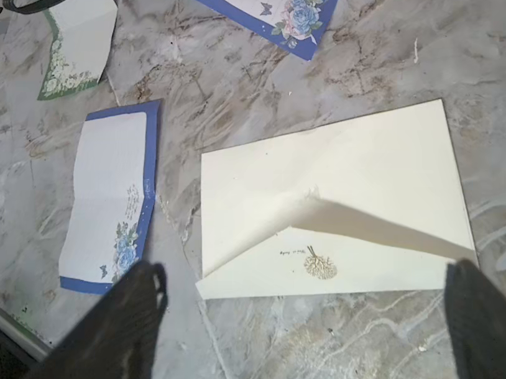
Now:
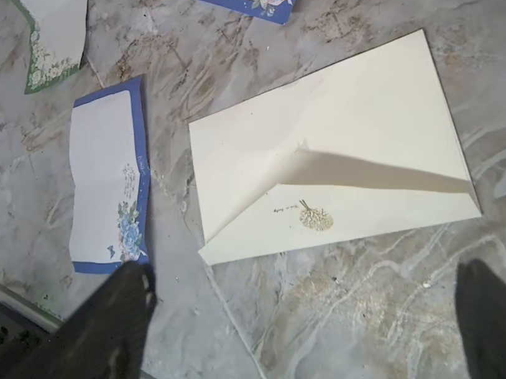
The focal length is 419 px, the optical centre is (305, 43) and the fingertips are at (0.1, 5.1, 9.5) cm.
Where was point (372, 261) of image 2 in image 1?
[370, 317]
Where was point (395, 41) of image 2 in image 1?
[413, 106]
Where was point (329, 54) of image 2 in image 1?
[349, 108]
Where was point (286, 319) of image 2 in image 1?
[276, 365]
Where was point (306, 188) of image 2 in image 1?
[315, 234]
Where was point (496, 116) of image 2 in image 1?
[504, 192]
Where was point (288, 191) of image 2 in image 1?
[297, 234]
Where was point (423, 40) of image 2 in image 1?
[441, 110]
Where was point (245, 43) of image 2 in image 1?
[268, 85]
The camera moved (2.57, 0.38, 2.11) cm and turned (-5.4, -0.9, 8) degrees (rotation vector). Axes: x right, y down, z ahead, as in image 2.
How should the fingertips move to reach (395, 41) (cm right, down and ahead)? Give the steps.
Match in image 1: (413, 106)
Lens distortion: small
Without the rotation = (413, 106) rotated by (5.4, 0.9, -8) degrees = (424, 50)
Shift in x = 424 − 395 = 29 px
Pixels from centre = 424 − 305 = 119 px
Depth = (focal length × move right − pixels from centre × move ahead) ÷ shift = (419 × 2.57 − 119 × 2.11) ÷ 29 = (1076.83 − 251.09) ÷ 29 = 825.74 ÷ 29 = 28.5 cm
Right of the camera = (x − centre x) × depth ÷ focal length = (395 − 305) × 28.5 ÷ 419 = 6.1 cm
Down from the camera = (y − centre y) × depth ÷ focal length = (41 − 43) × 28.5 ÷ 419 = -0.1 cm
Offset = (right, down, depth) − fingertips = (6.1, -0.1, 28.5) − (0.1, 5.1, 9.5) = (6.0, -5.2, 19.0) cm
Between the fingers? no
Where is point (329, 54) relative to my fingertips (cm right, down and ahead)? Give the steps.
Match in image 1: (349, 108)
Lens distortion: small
Without the rotation = (349, 108) rotated by (5.4, 0.9, -8) degrees = (361, 61)
Shift in x = 361 − 329 = 32 px
Pixels from centre = 361 − 305 = 56 px
Depth = (focal length × move right − pixels from centre × move ahead) ÷ shift = (419 × 2.57 − 56 × 2.11) ÷ 32 = (1076.83 − 118.16) ÷ 32 = 958.67 ÷ 32 = 30.0 cm
Right of the camera = (x − centre x) × depth ÷ focal length = (329 − 305) × 30.0 ÷ 419 = 1.7 cm
Down from the camera = (y − centre y) × depth ÷ focal length = (54 − 43) × 30.0 ÷ 419 = 0.8 cm
Offset = (right, down, depth) − fingertips = (1.7, 0.8, 30.0) − (0.1, 5.1, 9.5) = (1.6, -4.3, 20.5) cm
Between the fingers? no
